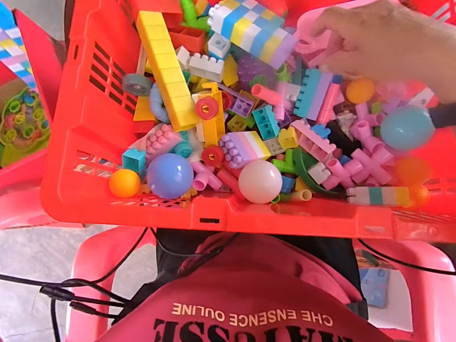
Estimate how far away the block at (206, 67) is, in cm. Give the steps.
Edge pixels: (189, 61), (223, 72)
True span ≈ 5.1 cm
Span in pixels = √((223 − 189)² + (72 − 61)²) = 36 px
Focal length ≈ 230 px
Distance = focal length × true span / span in pixels = 230 × 5.1 / 36 = 32.6 cm
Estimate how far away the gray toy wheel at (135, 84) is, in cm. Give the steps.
Edge pixels: (122, 83), (152, 83)
True span ≈ 4.2 cm
Span in pixels = 152 − 122 = 30 px
Distance = focal length × true span / span in pixels = 230 × 4.2 / 30 = 32.2 cm
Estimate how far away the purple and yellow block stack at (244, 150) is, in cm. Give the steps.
Edge pixels: (224, 159), (265, 145)
True span ≈ 6.1 cm
Span in pixels = √((265 − 224)² + (159 − 145)²) = 43 px
Distance = focal length × true span / span in pixels = 230 × 6.1 / 43 = 32.6 cm
